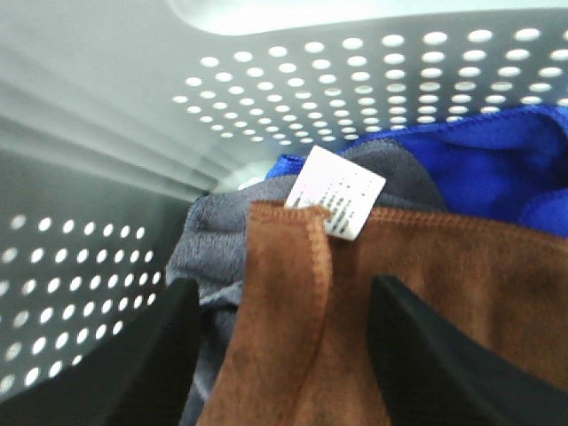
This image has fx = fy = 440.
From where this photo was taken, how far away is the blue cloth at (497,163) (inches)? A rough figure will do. 6
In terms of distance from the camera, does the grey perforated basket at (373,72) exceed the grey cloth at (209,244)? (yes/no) No
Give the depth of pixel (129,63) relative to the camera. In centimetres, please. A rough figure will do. 13
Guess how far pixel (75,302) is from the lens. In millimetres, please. 161
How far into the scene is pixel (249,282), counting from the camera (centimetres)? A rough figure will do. 14
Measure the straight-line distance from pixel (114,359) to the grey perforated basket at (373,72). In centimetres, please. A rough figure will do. 10
